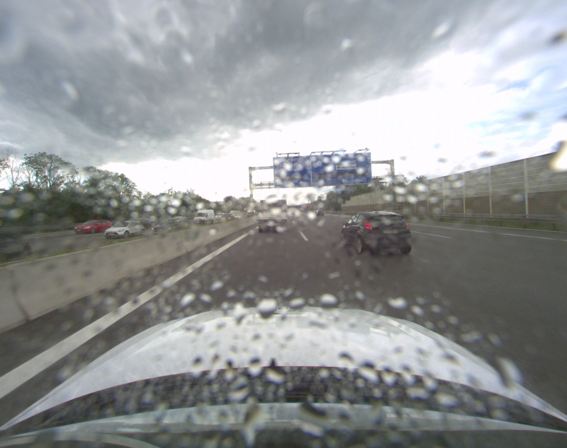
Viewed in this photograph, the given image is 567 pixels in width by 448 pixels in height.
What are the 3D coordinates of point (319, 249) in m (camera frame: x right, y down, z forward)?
(1.38, 0.95, 10.23)

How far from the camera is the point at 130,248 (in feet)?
21.4

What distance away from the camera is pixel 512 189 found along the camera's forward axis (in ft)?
81.4

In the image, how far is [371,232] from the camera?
725 centimetres

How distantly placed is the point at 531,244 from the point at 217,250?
12704 mm

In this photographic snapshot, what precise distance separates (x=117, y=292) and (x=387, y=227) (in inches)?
257

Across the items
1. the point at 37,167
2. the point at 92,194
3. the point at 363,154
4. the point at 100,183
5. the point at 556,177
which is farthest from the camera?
the point at 100,183

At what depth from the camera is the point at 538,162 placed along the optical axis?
72.4 feet

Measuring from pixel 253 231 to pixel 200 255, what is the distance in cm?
1041

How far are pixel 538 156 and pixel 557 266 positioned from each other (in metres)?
22.0

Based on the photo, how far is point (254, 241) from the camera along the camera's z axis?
13.2m

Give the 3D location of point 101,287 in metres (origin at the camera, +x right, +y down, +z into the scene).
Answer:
(-3.62, 1.24, 5.21)

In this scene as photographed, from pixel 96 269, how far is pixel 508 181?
107 ft

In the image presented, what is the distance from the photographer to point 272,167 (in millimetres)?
44898

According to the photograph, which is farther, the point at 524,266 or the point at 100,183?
the point at 100,183

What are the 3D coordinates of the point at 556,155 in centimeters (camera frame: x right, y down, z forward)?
(2156, -541, 2060)

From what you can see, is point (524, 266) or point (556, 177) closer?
point (524, 266)

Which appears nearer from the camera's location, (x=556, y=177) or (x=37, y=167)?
(x=556, y=177)

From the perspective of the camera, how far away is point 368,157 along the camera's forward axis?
44758 mm

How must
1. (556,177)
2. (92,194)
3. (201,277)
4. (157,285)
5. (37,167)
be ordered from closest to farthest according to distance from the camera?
1. (157,285)
2. (201,277)
3. (556,177)
4. (37,167)
5. (92,194)

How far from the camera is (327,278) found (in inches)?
231

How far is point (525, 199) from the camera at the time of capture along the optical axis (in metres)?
23.4

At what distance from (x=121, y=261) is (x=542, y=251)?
1286 cm
